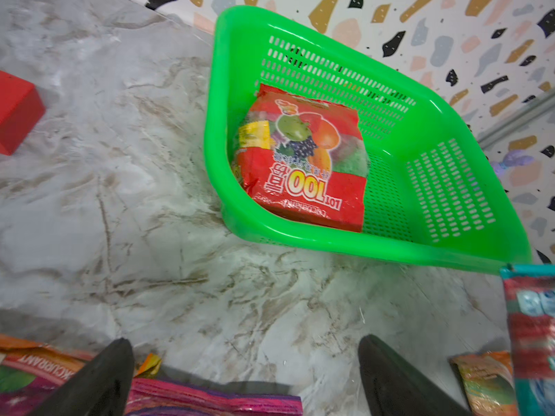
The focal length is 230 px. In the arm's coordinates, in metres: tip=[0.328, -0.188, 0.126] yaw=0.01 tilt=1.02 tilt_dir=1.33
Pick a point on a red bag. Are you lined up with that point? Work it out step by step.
Red bag: at (301, 163)
Spot straight below the gripper: (193, 351)
Gap right in the image ≈ 0.077 m
Gap up in the image ≈ 0.150 m
Image right, in the arm's axes = (cos(yaw), sin(yaw)) = (cos(0.01), sin(0.01)) = (1.000, 0.010)
Image up, in the arm's axes = (-sin(yaw), cos(yaw)) = (-0.010, 1.000)
Move = gap right × image right + gap up × image up = 0.077 × (1.000, 0.010) + 0.150 × (-0.010, 1.000) = (0.075, 0.151) m
New position = tip + move = (0.328, -0.188) + (0.075, 0.151) = (0.403, -0.037) m
Distance to move = √(0.075² + 0.151²) = 0.169 m
Lined up (within 0.02 m)? 0.169 ≥ 0.02, so no
